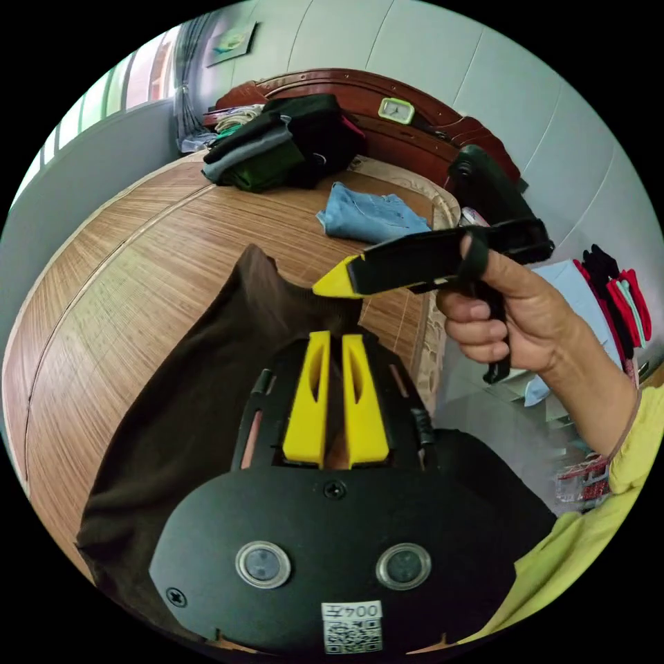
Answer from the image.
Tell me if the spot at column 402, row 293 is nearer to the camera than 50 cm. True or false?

true

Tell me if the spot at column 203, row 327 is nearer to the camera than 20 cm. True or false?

false

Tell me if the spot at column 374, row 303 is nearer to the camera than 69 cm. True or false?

true

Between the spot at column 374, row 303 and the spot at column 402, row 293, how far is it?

76 mm

